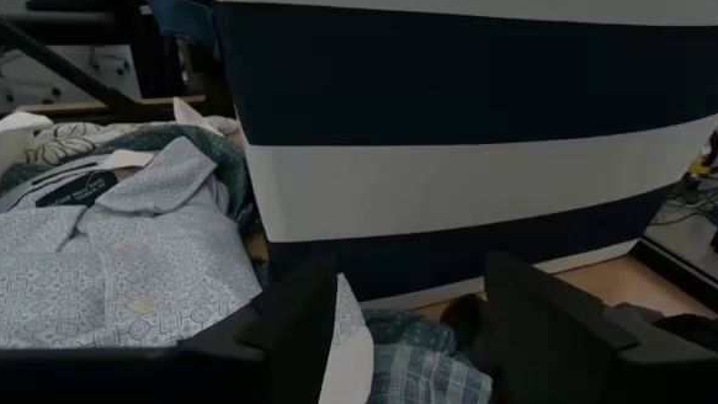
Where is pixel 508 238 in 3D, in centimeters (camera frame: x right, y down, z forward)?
(10.9, 2.6, 28.6)

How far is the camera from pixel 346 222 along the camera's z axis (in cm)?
23.0

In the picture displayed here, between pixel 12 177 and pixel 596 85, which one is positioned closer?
pixel 596 85

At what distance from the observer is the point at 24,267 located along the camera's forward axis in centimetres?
25.1

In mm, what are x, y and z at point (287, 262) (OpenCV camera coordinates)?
(-42, 36, 237)

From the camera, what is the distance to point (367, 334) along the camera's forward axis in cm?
21.5

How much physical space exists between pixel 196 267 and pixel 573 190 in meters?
0.26

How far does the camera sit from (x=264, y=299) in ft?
0.25

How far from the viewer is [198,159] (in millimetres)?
402

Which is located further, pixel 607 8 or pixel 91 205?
pixel 91 205

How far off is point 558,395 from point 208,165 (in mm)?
388

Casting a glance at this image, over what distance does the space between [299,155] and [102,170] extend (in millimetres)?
265

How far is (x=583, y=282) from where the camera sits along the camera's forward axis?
349mm

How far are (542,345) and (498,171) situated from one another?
0.582 ft

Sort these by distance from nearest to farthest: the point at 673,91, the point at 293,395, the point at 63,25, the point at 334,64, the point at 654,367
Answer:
1. the point at 654,367
2. the point at 293,395
3. the point at 334,64
4. the point at 673,91
5. the point at 63,25

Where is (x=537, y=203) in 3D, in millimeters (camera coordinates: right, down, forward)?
(124, 1, 272)

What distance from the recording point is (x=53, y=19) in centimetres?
93.3

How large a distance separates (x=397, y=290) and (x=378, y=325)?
1.16 inches

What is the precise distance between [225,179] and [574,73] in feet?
1.08

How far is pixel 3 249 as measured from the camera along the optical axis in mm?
283

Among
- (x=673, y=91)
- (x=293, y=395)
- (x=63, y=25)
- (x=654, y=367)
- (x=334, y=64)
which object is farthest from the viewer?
(x=63, y=25)

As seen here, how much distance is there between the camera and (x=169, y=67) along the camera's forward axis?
3.466ft

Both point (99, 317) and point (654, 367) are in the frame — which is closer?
point (654, 367)
